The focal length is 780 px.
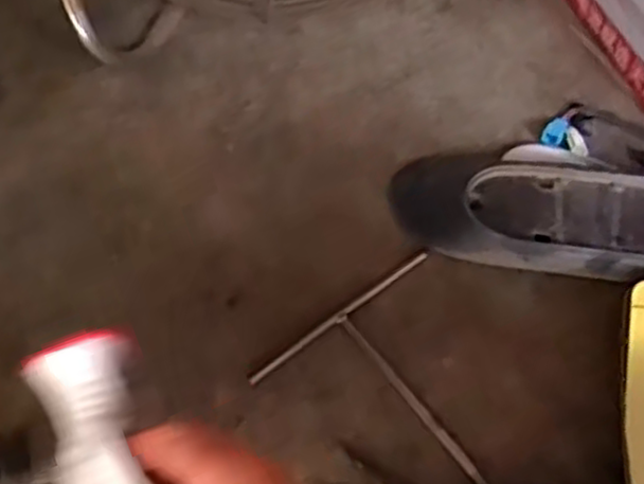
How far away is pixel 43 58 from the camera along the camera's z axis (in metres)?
0.869

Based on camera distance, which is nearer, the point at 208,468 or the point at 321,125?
the point at 208,468

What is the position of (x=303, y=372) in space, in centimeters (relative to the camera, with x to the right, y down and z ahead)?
(-1.5, 11.1, 67.3)

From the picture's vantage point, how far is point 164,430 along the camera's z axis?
0.363m

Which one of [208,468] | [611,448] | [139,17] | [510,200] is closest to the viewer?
[208,468]

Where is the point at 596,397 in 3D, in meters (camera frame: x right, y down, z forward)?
(0.232, 0.131, 0.645)

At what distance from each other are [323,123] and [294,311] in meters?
0.216

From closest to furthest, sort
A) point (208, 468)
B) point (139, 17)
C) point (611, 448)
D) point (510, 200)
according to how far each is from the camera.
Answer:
point (208, 468), point (611, 448), point (510, 200), point (139, 17)

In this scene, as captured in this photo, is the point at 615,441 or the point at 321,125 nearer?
the point at 615,441

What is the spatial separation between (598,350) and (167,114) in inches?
19.15

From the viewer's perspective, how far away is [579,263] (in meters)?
0.673

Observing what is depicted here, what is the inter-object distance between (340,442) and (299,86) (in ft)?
1.264

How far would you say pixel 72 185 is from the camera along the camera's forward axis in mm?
795

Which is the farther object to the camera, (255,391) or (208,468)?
(255,391)

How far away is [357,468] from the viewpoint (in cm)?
62.9

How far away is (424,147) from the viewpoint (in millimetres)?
778

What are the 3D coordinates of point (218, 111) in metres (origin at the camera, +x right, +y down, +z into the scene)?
(-0.107, -0.136, 0.822)

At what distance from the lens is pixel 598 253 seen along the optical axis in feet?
2.180

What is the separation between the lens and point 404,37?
34.26 inches

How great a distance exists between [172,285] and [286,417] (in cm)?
16.6

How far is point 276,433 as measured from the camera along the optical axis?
0.653 metres

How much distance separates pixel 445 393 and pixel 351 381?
81 mm

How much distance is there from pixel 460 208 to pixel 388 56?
0.765ft
